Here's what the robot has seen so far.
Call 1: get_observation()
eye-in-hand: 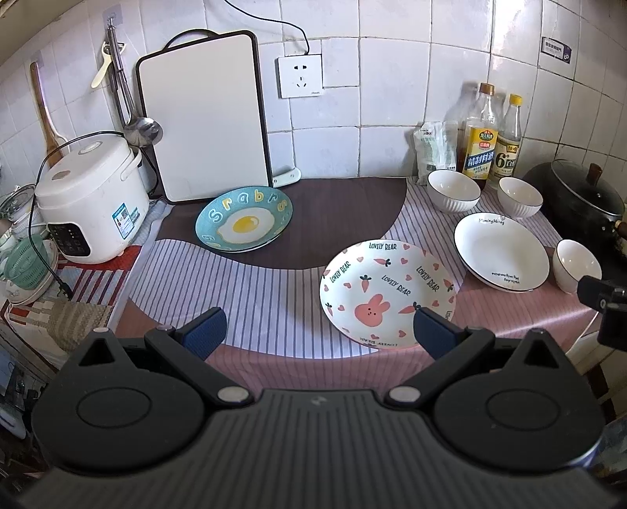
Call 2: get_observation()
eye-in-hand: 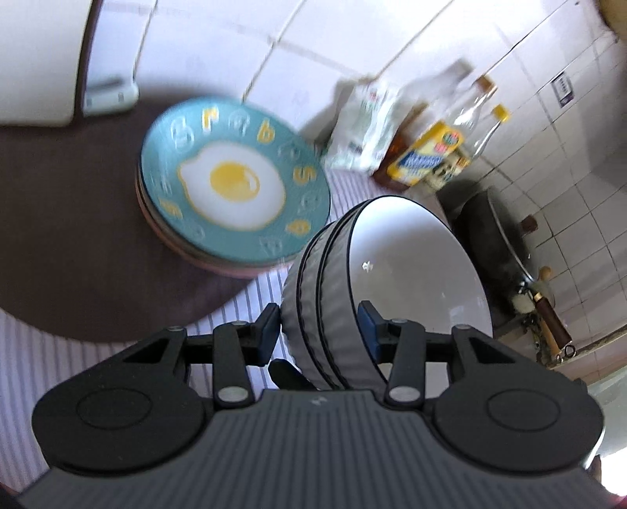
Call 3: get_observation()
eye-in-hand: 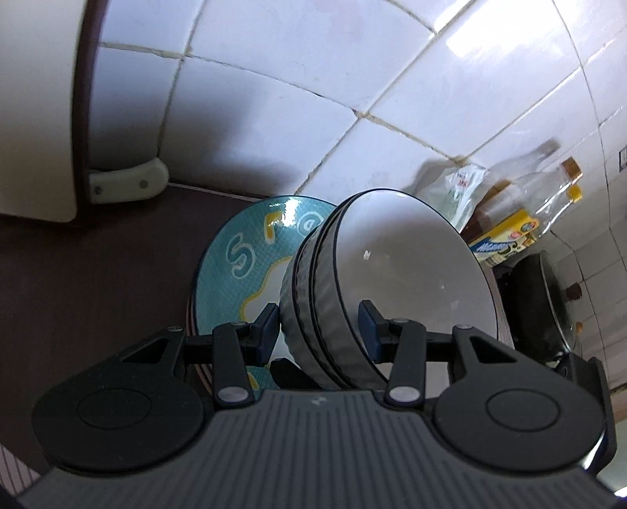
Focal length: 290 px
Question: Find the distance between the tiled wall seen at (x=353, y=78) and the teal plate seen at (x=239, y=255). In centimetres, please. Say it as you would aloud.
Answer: Sixteen centimetres

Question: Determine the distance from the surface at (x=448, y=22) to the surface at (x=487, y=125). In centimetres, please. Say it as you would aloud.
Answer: Fourteen centimetres

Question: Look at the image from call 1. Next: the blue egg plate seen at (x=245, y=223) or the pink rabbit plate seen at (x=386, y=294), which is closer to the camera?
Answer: The pink rabbit plate

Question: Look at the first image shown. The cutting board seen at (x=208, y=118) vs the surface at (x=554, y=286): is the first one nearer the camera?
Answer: No

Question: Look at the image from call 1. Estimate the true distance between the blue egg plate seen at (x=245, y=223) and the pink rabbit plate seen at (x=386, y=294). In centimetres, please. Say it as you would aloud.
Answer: Thirty centimetres

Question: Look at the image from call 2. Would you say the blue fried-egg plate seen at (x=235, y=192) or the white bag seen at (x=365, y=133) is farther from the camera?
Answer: The white bag

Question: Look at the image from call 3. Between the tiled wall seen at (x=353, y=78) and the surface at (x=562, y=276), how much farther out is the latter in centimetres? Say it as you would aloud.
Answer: Seventy-one centimetres

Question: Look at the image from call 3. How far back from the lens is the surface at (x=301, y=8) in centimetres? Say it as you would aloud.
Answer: Fourteen centimetres

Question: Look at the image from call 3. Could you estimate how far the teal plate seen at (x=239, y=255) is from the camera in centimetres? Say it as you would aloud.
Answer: Twenty-one centimetres

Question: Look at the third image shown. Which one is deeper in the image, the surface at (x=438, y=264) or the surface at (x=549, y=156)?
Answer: The surface at (x=549, y=156)

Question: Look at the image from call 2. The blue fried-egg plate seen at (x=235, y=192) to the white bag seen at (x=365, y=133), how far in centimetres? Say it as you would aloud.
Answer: Twenty-one centimetres

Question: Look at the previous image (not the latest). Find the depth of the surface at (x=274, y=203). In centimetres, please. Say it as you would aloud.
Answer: Thirty centimetres

